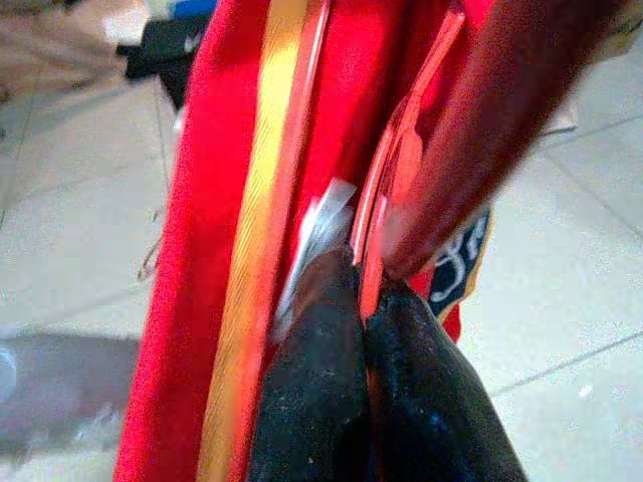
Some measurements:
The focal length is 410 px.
For this photo, is pixel [342, 104] or pixel [331, 356] closer to the camera? Return JSON.
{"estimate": "pixel [331, 356]"}
At what distance from the camera does pixel [234, 287] appear, in cm? Return JSON.
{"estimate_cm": 10.0}
Please tell me the depth of pixel [517, 98] as seen from the camera. I need it in cm. Return JSON.
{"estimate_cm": 6.0}
